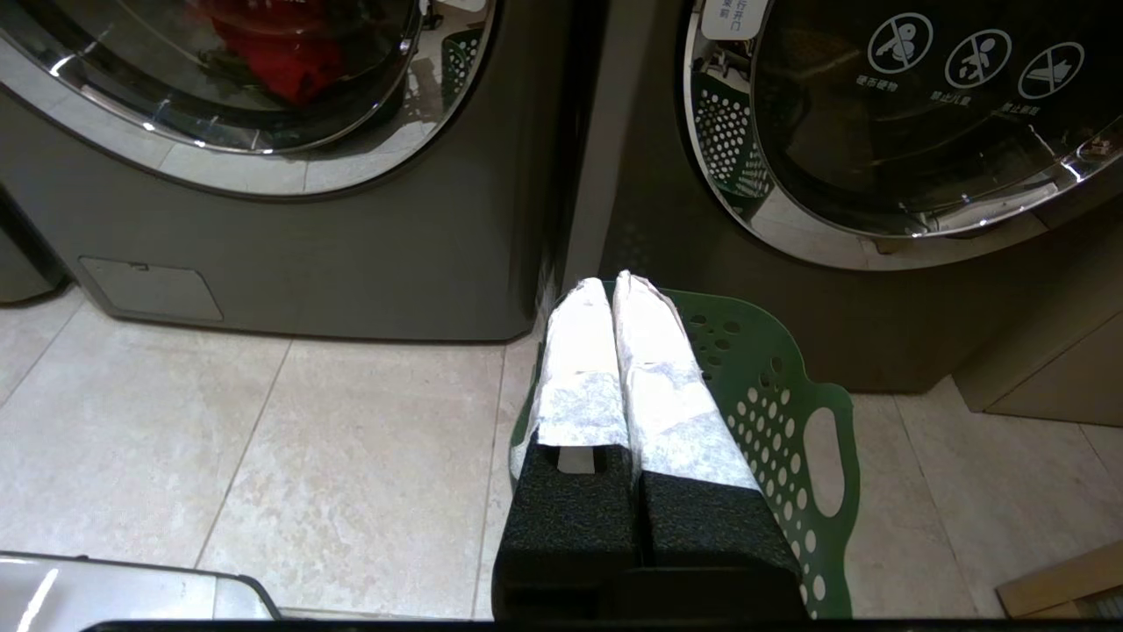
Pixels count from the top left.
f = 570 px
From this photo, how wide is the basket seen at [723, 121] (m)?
Approx. 0.055 metres
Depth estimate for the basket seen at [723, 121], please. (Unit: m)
Approx. 0.581 metres
